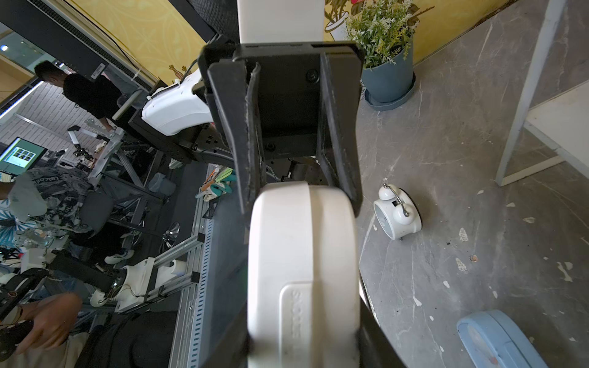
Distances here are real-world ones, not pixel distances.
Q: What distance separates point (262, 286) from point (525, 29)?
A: 73 cm
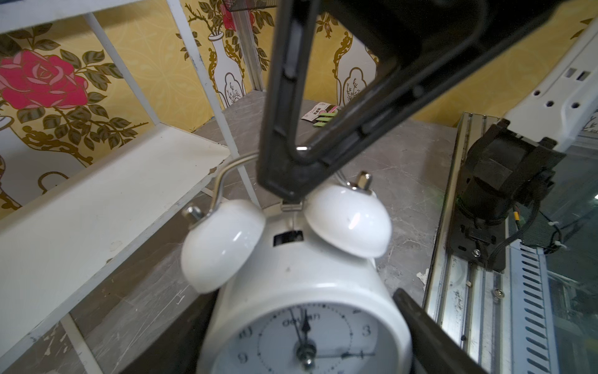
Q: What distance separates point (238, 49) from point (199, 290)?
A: 89 cm
